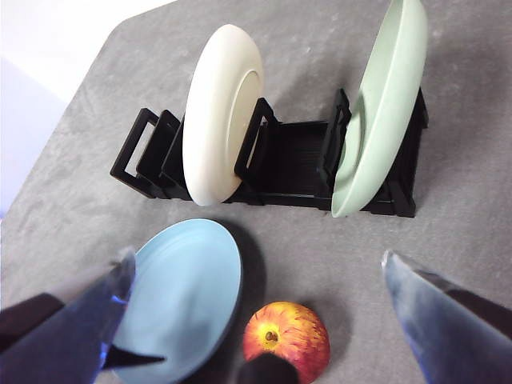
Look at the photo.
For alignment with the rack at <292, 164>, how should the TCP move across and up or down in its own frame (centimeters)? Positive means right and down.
(3.9, 6.1)
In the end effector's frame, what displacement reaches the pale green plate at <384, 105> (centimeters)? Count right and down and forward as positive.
(7.8, -4.0, 11.8)
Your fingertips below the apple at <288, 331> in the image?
no
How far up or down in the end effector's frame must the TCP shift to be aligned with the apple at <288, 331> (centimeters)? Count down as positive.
14.4
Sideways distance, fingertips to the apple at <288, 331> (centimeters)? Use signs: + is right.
2.2
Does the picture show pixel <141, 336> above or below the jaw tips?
below
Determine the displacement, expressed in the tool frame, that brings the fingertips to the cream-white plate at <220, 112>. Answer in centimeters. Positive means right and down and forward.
(-3.7, -2.1, 21.4)
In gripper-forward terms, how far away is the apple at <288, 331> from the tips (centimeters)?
12.1
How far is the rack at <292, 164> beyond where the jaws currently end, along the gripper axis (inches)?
12.7
